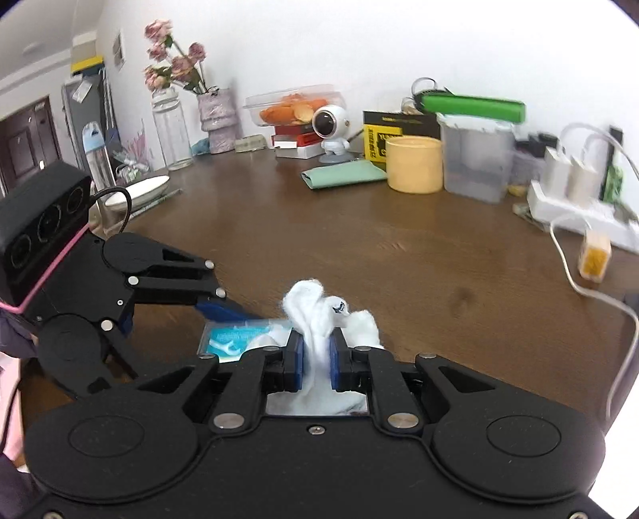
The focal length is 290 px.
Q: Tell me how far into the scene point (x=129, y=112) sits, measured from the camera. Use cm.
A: ~177.4 centimetres
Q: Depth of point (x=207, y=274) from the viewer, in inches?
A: ~7.9 inches
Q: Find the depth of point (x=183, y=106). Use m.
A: ~1.033 metres
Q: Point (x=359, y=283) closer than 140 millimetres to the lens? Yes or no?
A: no
